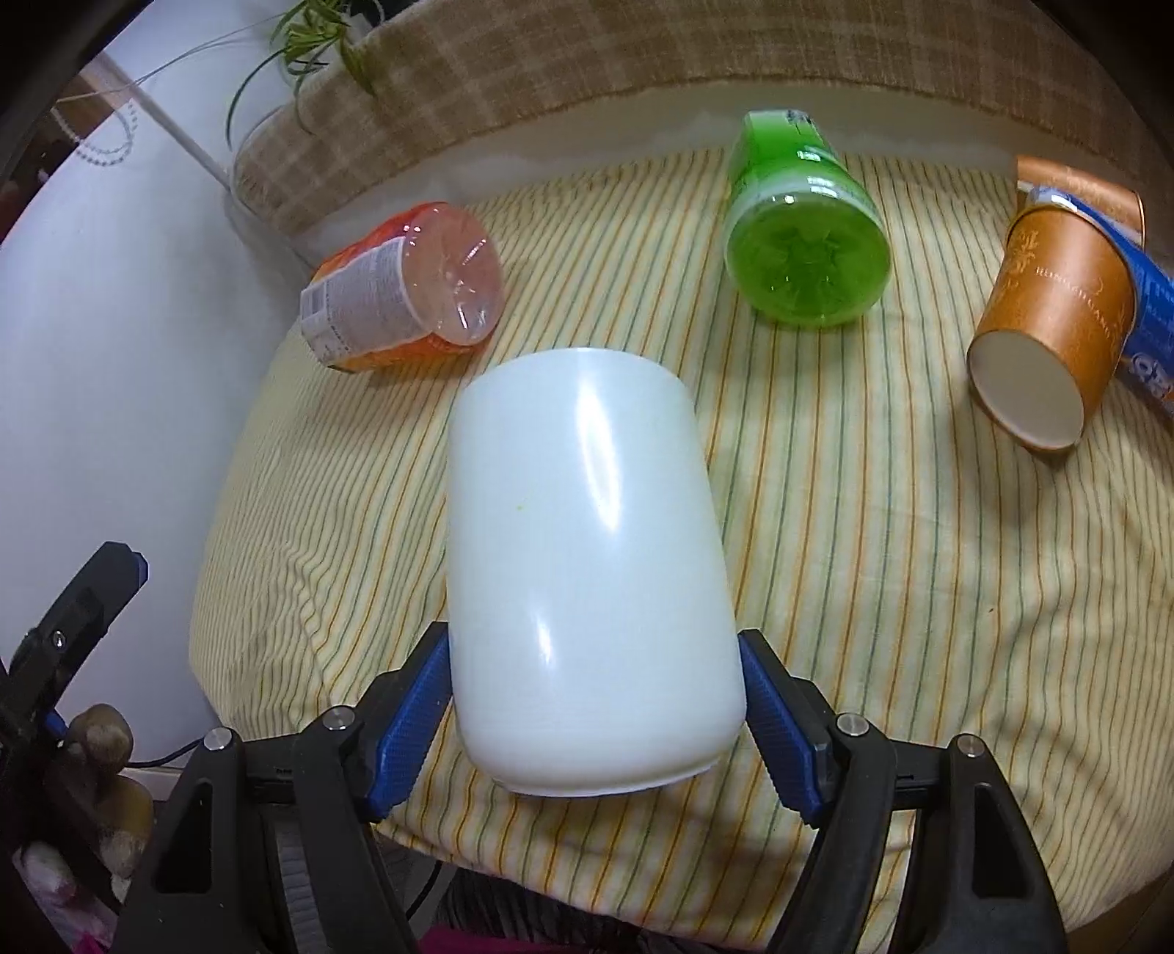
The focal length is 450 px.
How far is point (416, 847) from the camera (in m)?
0.144
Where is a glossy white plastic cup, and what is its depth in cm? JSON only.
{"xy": [596, 667], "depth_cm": 7.7}
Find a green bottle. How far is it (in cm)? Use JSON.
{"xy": [805, 230], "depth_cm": 11.9}
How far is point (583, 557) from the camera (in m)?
0.084
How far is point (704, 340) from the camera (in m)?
0.176
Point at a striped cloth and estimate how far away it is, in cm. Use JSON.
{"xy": [952, 581], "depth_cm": 10.9}
